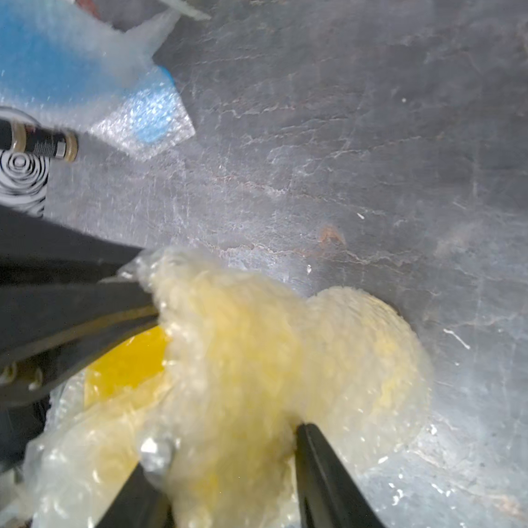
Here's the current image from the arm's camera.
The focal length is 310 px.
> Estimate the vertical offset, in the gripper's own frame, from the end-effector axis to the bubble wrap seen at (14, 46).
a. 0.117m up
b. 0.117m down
a
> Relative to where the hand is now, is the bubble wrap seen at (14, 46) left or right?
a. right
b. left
b
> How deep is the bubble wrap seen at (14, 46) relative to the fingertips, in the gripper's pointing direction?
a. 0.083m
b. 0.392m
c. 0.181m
c
